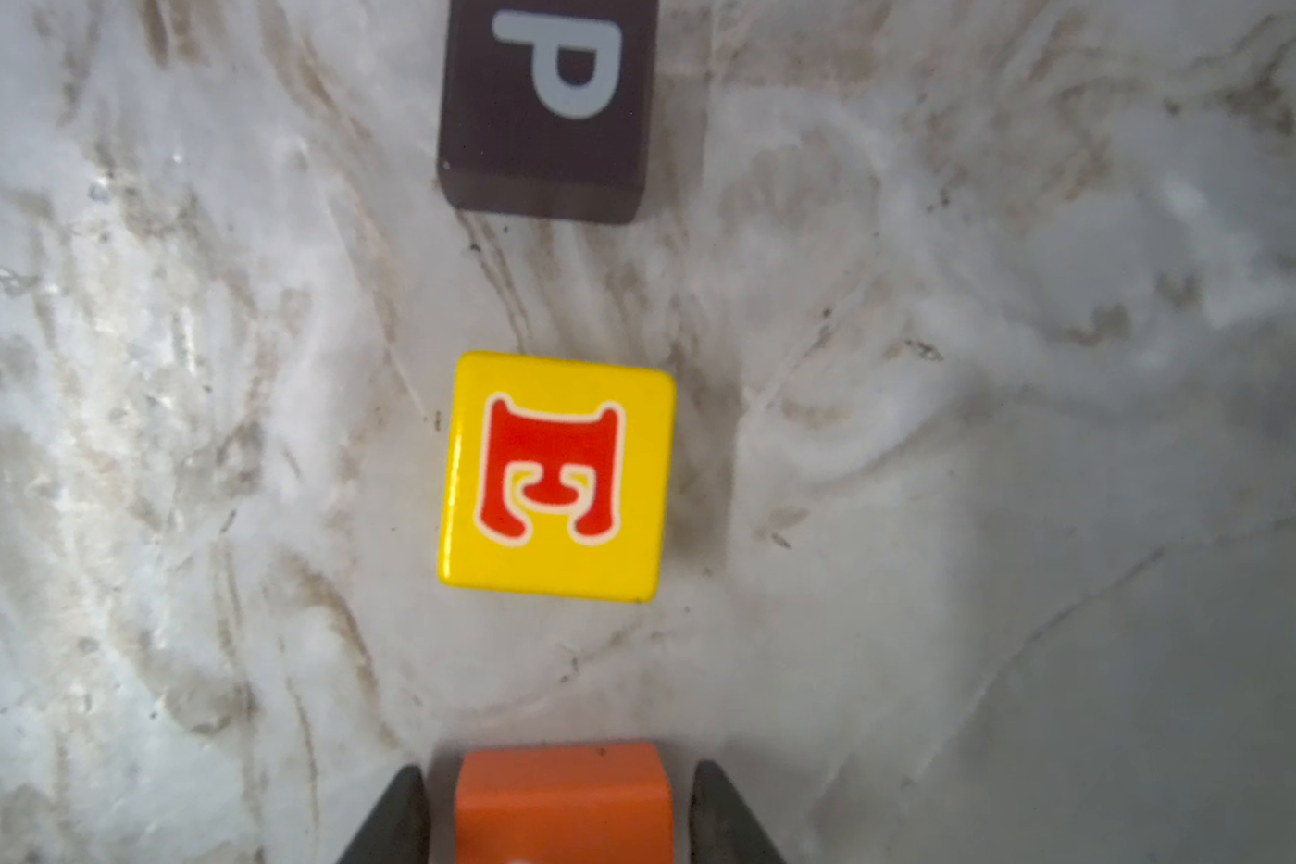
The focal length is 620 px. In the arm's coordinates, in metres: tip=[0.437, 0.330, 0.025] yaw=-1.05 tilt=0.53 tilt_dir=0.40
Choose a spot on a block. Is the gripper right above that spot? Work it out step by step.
Block: pixel (551, 17)
Going straight down, the gripper lands at: (563, 798)
Offset right in the picture ≈ -0.005 m
Offset up in the picture ≈ 0.104 m
Picture right, in the arm's axes = (cos(yaw), sin(yaw)) = (cos(-1.05), sin(-1.05)) = (0.498, -0.867)
Picture up, in the arm's axes = (-sin(yaw), cos(yaw)) = (0.867, 0.498)
Move = offset right × picture right + offset up × picture up = -0.005 × (0.498, -0.867) + 0.104 × (0.867, 0.498) = (0.088, 0.056) m
Goal = tip + move = (0.437, 0.330) + (0.088, 0.056) = (0.525, 0.386) m
Length of the move = √(0.088² + 0.056²) = 0.104 m
Lined up (within 0.02 m)? 0.104 ≥ 0.02, so no
